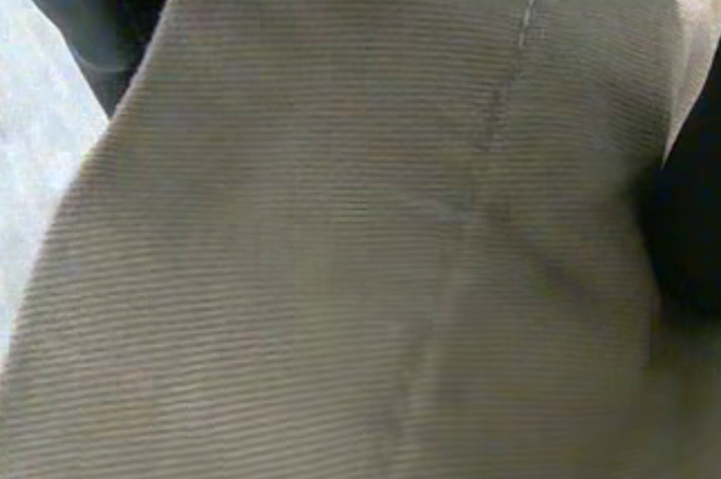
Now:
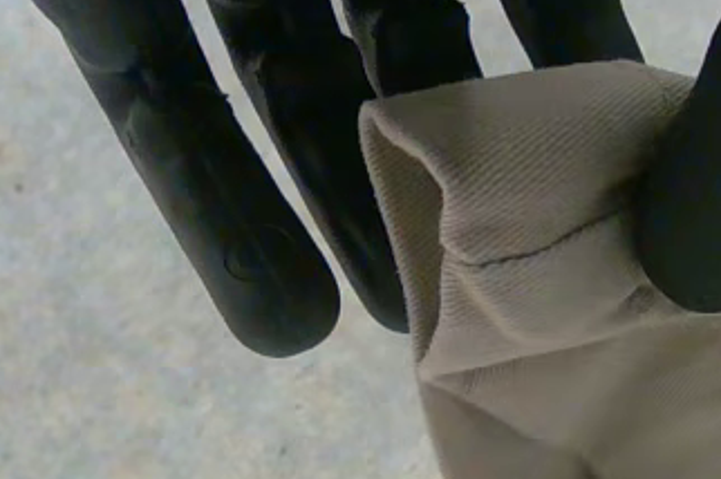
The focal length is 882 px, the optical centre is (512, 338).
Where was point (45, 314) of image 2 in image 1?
out of view
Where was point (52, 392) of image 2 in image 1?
out of view
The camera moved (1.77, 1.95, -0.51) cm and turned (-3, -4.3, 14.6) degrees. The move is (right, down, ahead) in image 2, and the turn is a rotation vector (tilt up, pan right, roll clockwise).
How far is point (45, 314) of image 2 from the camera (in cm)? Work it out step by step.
In image 1: out of view, so can't triangulate
Estimated depth ~ 65.1 cm
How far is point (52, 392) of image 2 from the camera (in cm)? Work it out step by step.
In image 1: out of view, so can't triangulate
Estimated depth ~ 65.5 cm
